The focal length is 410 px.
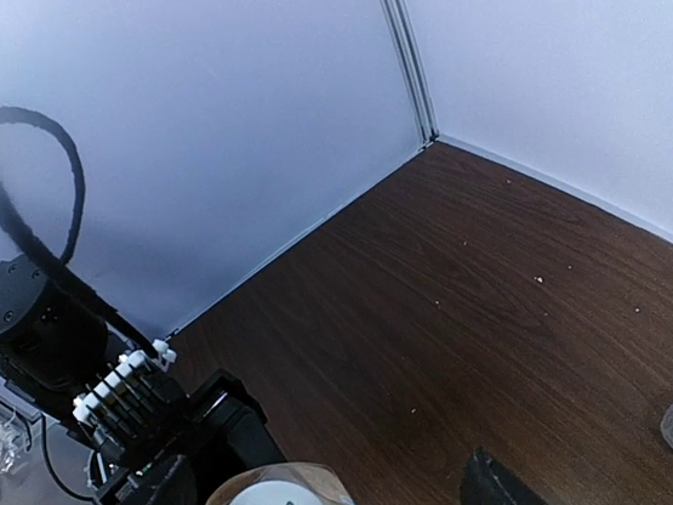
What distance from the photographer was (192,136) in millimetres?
575

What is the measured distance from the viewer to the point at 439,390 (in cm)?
44.1

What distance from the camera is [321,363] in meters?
0.517

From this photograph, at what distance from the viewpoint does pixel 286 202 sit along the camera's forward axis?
72.3 cm

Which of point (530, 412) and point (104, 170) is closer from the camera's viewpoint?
point (530, 412)

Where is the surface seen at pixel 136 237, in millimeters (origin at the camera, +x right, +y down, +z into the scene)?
(-309, -24, 586)

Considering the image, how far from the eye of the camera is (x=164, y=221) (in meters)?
0.603

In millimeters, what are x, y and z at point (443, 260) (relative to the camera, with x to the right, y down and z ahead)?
(151, 11, 572)

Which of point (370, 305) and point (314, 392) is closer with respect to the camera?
point (314, 392)

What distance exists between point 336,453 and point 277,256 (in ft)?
1.203

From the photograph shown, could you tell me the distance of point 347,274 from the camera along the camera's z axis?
0.613 meters

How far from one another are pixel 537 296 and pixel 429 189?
283 mm

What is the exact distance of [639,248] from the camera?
464mm

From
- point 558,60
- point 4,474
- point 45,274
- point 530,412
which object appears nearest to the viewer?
point 45,274

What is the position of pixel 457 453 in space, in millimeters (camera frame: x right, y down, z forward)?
(128, 208, 382)

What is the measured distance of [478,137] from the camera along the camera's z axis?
72.3cm

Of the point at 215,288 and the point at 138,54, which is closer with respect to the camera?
the point at 138,54

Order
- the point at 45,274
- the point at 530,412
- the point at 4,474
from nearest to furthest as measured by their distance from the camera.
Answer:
the point at 45,274 < the point at 530,412 < the point at 4,474

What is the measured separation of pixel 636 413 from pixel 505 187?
0.409m

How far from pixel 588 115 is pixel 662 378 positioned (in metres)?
0.361

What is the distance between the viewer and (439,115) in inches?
30.72

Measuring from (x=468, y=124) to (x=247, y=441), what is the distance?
0.704 meters

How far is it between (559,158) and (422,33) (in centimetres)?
32.6
